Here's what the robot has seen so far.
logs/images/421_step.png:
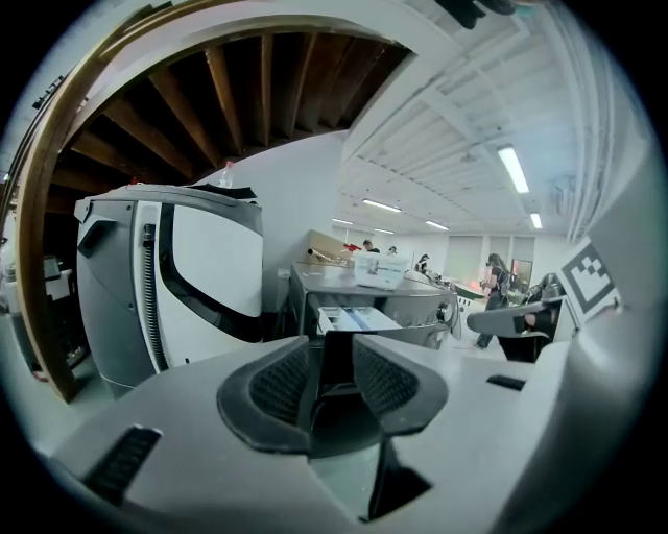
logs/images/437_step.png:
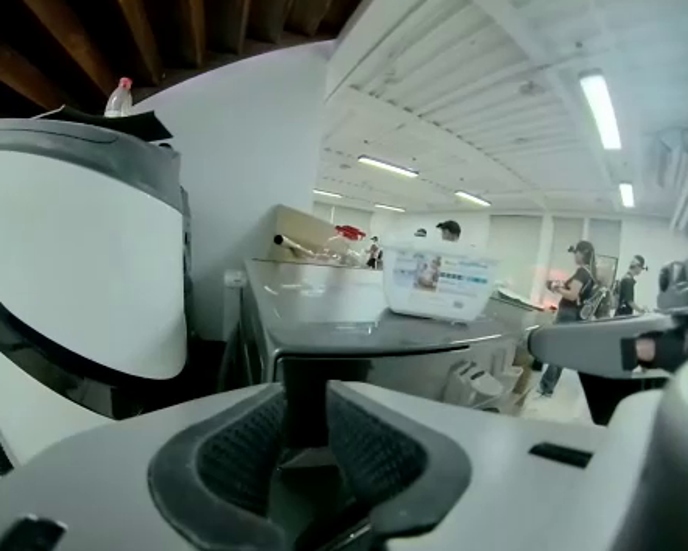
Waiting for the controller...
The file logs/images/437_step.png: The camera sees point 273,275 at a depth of 0.43 m.
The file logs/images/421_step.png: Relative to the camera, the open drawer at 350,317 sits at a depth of 0.35 m.
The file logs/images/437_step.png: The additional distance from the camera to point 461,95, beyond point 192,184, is 0.94 m.
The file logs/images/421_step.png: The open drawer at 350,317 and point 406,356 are 0.29 m apart.
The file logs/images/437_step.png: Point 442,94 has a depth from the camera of 2.16 m.
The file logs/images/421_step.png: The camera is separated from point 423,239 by 5.94 m.
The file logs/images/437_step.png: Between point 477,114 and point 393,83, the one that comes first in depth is point 393,83.
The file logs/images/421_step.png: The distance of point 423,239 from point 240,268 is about 6.87 m.
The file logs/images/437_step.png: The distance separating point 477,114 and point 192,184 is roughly 3.20 m.
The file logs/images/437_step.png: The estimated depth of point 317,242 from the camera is 1.55 m.
